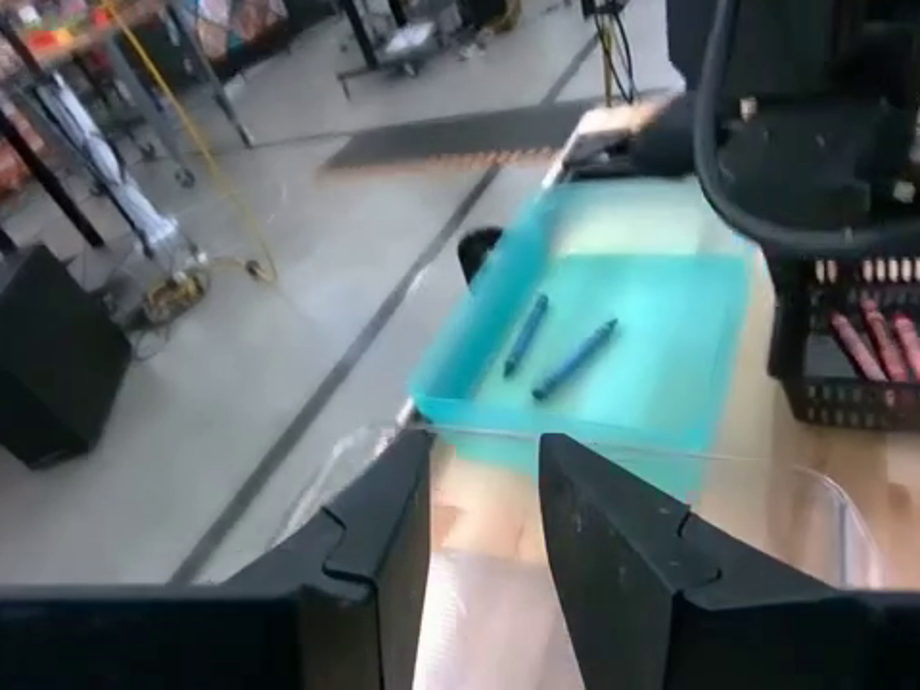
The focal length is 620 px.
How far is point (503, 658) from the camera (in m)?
0.325
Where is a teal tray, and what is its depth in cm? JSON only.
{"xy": [623, 248], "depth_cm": 53.9}
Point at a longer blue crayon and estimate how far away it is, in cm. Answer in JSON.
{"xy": [602, 336], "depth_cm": 46.9}
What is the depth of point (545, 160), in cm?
259.4
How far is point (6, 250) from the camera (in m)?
2.786
